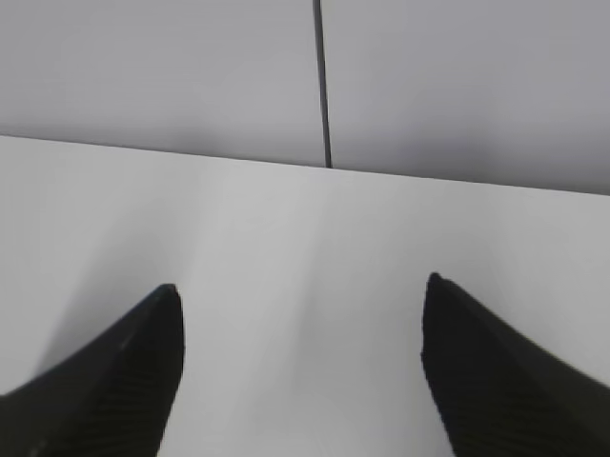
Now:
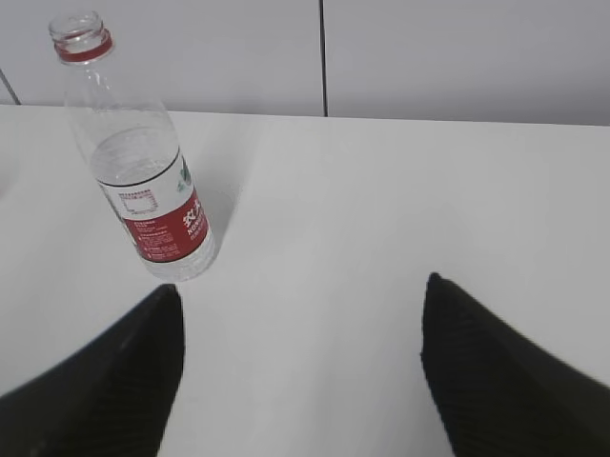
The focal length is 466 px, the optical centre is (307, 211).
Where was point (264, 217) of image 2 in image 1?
[197, 398]
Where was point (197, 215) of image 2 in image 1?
out of view
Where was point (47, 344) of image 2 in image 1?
out of view
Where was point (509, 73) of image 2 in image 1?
out of view
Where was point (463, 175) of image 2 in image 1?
[575, 319]
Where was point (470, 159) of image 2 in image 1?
[586, 279]
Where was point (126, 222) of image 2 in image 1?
out of view
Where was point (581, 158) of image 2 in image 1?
out of view
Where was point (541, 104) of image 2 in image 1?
out of view
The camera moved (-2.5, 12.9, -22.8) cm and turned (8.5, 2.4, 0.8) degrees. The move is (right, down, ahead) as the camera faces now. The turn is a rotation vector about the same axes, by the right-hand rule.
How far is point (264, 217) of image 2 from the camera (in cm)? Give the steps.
Match in image 1: (197, 398)
Lens distortion: small
Without the rotation = (197, 398) rotated by (-8.5, -2.4, -0.8) degrees = (170, 489)
Parallax in y = 489 − 217 = 272 px
Pixels from centre = 489 − 211 = 278 px
Depth = (focal length × move down − pixels from centre × move ahead) / parallax = (466 × 12.9 − 278 × (-22.8)) / 272 = (6011.4 − (-6338.4)) / 272 = 12349.8 / 272 = 45.4 cm
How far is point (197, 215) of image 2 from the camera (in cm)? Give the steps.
Match in image 1: out of view, so can't triangulate
Depth by eye ≈ 37.8 cm
